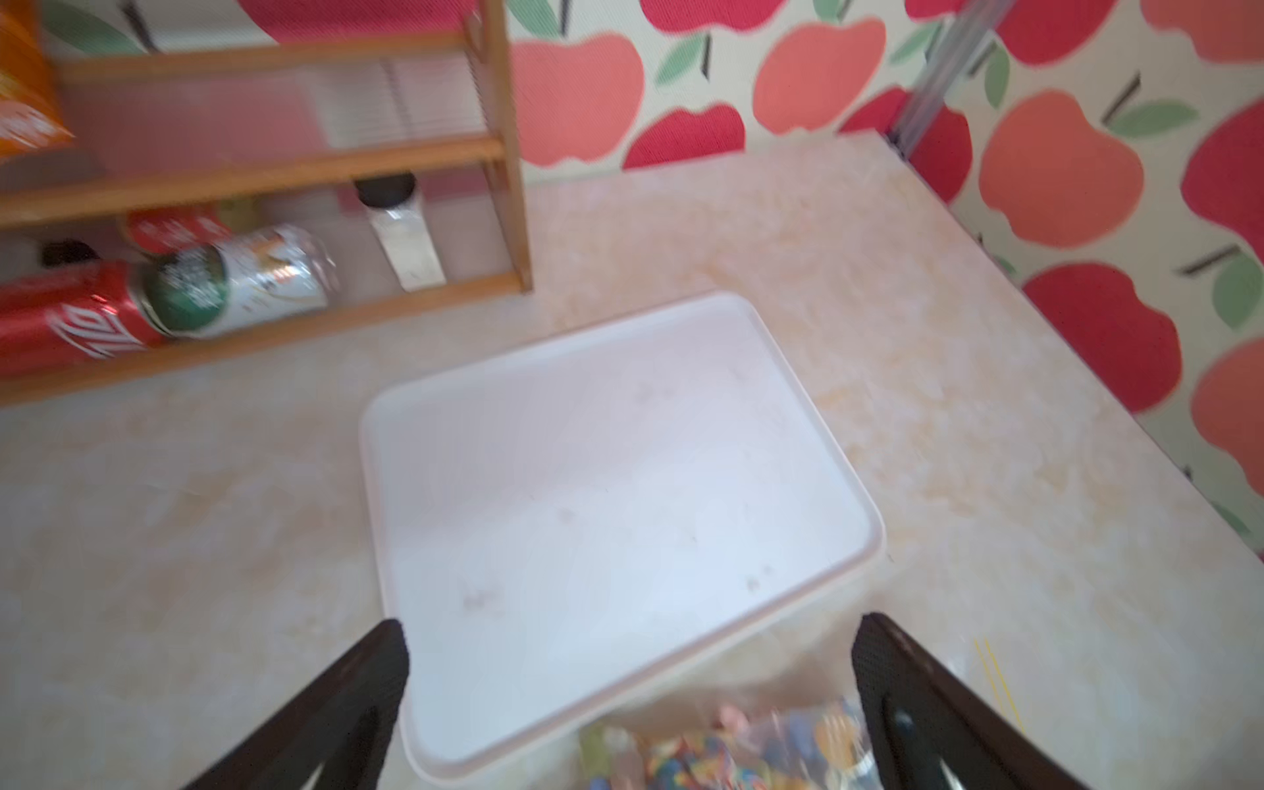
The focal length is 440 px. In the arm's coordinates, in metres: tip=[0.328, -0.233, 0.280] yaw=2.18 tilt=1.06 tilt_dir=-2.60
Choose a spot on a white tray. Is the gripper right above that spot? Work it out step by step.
White tray: pixel (616, 492)
Going straight down, the gripper lands at: (584, 681)
Error right in the picture ~ 0.020 m
Error up in the picture ~ 0.123 m
Picture right, in the arm's axes = (cos(yaw), sin(yaw)) = (cos(2.18), sin(2.18)) = (-0.572, 0.820)
Picture up, in the arm's axes = (-sin(yaw), cos(yaw)) = (-0.820, -0.572)
Move = error right * picture right + error up * picture up = 0.020 * (-0.572, 0.820) + 0.123 * (-0.820, -0.572) = (-0.112, -0.054) m
New position = tip + move = (0.328, -0.233) + (-0.112, -0.054) = (0.216, -0.287) m
Distance to move = sqrt((-0.112)**2 + (-0.054)**2) = 0.124 m
Lined up (within 0.02 m)? 0.124 >= 0.02, so no
